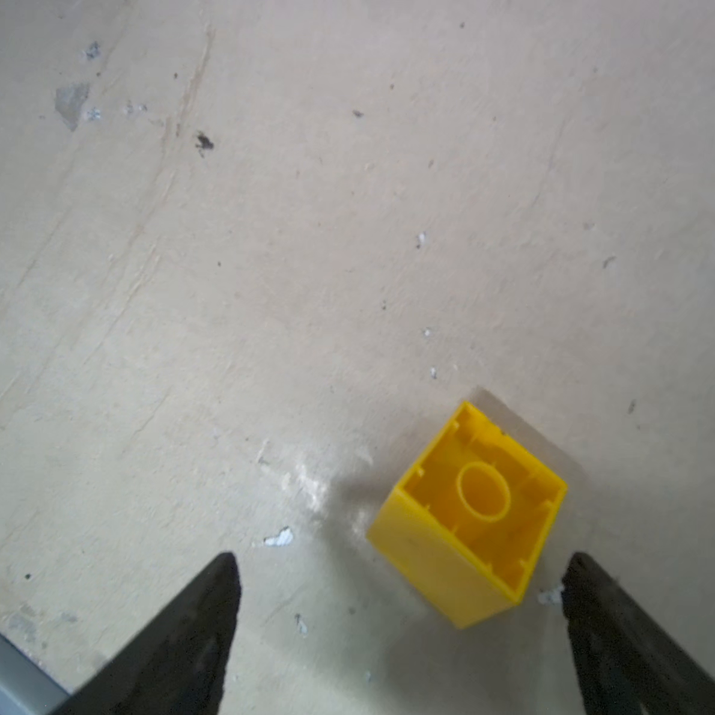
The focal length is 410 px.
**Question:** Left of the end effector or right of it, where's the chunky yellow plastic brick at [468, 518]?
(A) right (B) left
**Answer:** A

